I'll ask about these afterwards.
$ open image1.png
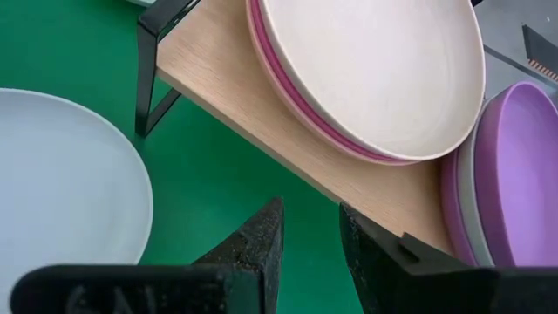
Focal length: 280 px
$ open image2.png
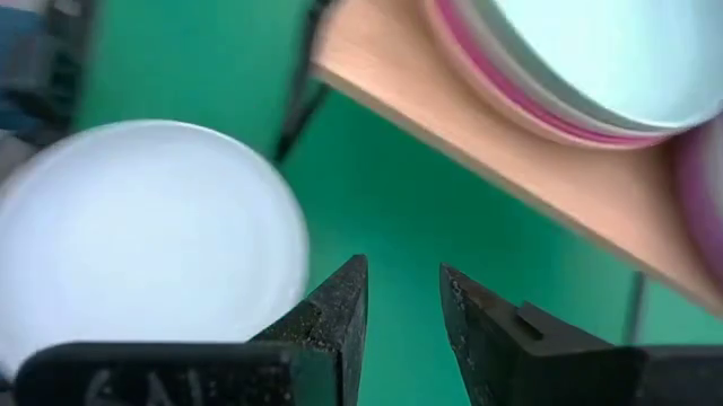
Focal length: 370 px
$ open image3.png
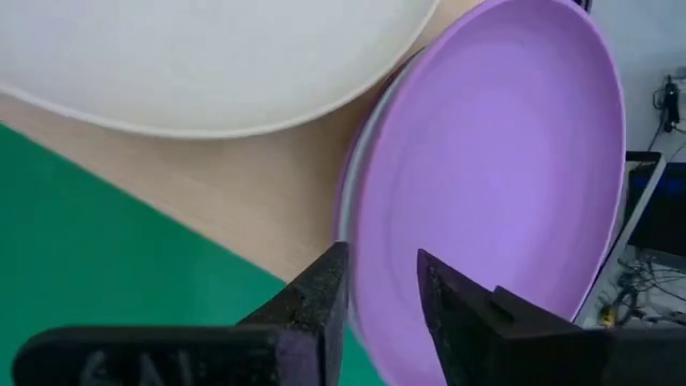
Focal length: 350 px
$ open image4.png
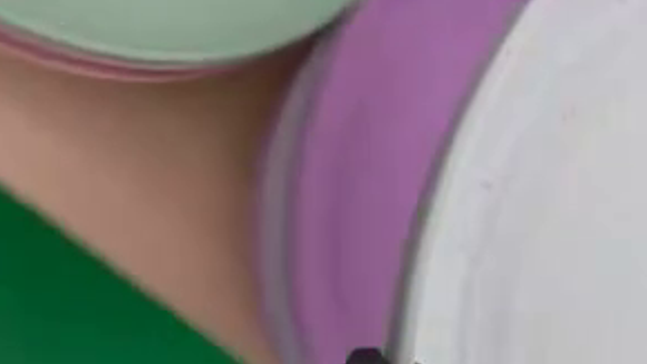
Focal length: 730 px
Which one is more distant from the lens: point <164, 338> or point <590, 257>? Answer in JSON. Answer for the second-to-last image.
{"estimate": "point <590, 257>"}
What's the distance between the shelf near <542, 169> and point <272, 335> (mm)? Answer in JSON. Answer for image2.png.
{"estimate_mm": 189}
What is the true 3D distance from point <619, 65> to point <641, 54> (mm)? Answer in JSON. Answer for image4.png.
{"estimate_mm": 5}
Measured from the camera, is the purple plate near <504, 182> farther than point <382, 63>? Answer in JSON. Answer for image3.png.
{"estimate": true}
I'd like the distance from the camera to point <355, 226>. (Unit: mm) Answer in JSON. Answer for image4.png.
{"estimate_mm": 225}
